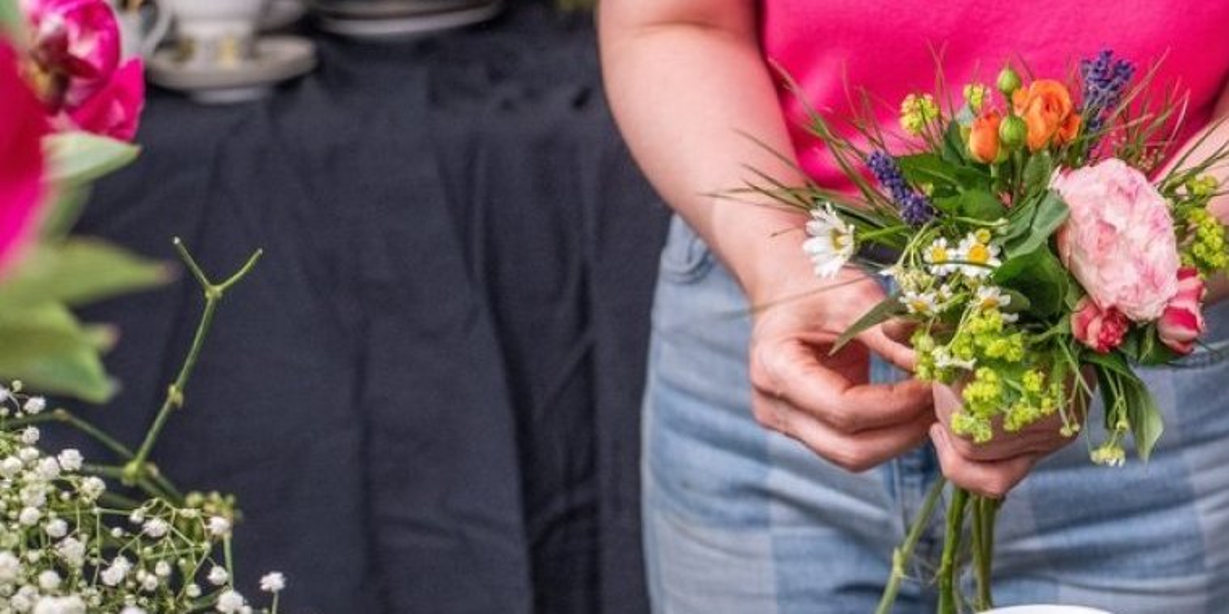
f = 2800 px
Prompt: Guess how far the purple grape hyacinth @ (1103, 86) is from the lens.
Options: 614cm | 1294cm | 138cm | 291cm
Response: 138cm

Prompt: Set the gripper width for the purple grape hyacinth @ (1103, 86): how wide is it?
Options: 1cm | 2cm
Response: 2cm

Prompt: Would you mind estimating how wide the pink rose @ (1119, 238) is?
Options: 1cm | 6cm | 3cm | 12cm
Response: 6cm

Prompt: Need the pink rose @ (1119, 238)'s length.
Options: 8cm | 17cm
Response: 8cm

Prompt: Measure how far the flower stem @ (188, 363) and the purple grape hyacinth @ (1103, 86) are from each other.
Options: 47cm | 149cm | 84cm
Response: 47cm

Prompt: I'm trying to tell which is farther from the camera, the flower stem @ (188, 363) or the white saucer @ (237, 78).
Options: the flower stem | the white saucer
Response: the white saucer

